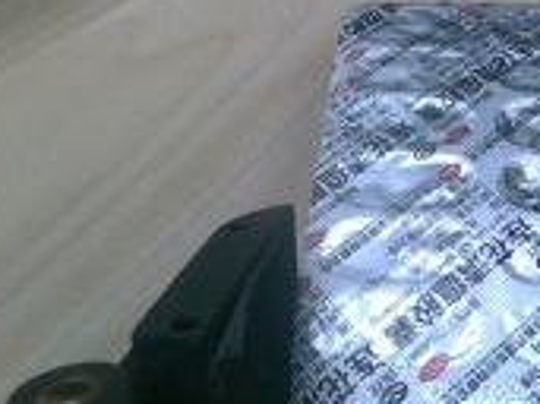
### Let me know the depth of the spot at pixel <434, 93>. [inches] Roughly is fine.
about 4 inches

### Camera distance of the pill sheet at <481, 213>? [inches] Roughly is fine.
about 4 inches

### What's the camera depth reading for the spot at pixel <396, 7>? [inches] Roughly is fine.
about 5 inches

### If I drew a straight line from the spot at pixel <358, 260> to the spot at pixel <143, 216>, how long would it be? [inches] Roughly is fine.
about 2 inches

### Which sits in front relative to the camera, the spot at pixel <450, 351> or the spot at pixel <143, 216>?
the spot at pixel <450, 351>

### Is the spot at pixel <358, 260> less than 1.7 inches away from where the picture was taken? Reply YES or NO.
NO

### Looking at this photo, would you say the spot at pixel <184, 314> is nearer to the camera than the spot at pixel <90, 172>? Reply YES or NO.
YES

